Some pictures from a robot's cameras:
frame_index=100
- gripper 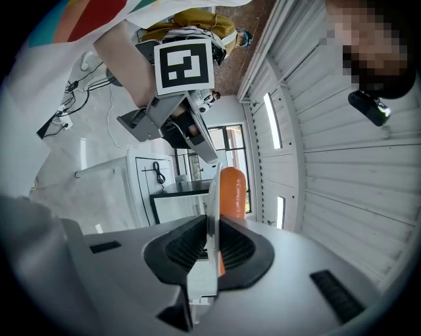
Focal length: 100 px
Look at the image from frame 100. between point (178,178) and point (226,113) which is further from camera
point (226,113)

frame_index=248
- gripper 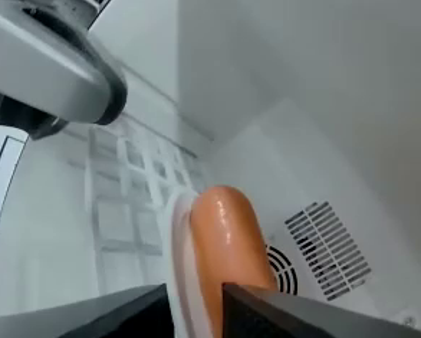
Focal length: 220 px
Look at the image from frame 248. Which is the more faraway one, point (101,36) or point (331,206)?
point (331,206)

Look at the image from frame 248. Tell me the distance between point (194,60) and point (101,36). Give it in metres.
0.08 meters

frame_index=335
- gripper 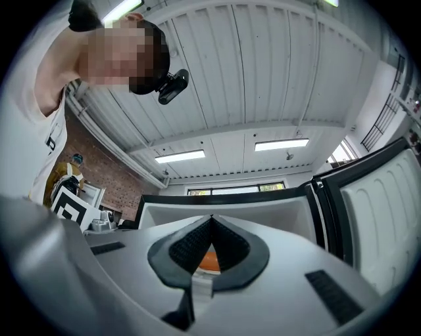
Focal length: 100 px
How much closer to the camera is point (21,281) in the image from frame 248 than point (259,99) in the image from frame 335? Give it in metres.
1.11 meters

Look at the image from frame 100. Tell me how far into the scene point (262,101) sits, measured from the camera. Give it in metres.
2.34 meters

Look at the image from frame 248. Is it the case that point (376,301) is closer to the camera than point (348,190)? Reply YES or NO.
YES

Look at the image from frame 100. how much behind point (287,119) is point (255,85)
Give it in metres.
0.77 meters

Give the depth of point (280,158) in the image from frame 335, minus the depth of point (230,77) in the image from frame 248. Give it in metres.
2.33 meters

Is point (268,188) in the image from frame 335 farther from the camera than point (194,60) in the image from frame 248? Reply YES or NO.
YES

